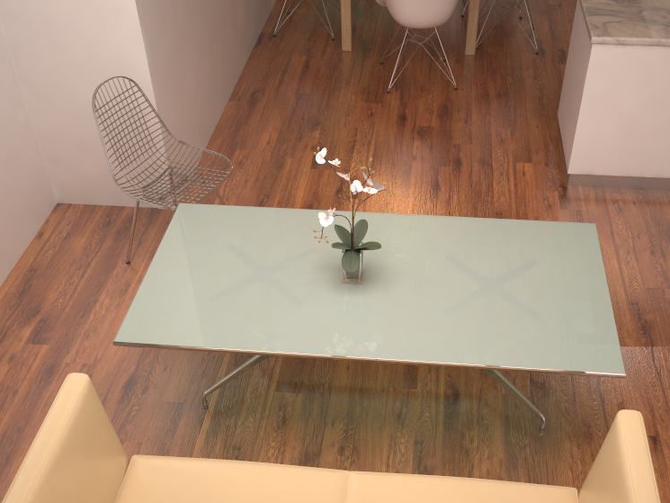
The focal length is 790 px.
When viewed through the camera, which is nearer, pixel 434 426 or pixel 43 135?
pixel 434 426

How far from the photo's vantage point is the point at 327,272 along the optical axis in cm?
325

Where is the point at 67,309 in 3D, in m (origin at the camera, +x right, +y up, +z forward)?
(-1.33, -0.29, 3.99)

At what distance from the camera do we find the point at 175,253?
3.39m

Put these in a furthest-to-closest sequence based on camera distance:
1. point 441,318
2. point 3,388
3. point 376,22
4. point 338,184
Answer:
point 376,22
point 338,184
point 3,388
point 441,318

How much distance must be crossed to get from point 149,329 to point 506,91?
3.67 metres

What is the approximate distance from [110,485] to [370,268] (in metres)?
1.33

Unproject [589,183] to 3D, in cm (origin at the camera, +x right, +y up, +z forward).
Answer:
(151, 40, 475)

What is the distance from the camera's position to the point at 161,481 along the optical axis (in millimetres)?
2596

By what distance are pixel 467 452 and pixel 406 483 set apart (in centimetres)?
70

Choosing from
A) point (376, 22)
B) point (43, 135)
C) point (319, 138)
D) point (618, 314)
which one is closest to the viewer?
point (618, 314)

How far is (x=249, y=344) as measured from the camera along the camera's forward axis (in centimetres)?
292

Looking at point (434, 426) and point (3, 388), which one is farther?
point (3, 388)

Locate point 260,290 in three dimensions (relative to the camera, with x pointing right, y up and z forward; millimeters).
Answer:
(-297, -155, 3173)

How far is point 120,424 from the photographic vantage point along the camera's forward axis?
3361 millimetres

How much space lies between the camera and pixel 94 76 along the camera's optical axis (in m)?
4.26

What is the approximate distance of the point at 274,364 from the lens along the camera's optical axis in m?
3.62

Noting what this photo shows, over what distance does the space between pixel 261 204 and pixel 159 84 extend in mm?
851

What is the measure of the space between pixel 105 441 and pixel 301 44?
15.1ft

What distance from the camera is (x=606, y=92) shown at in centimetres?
440

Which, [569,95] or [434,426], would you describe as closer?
[434,426]

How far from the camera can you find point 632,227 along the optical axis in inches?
174

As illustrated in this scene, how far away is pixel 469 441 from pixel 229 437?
100 centimetres
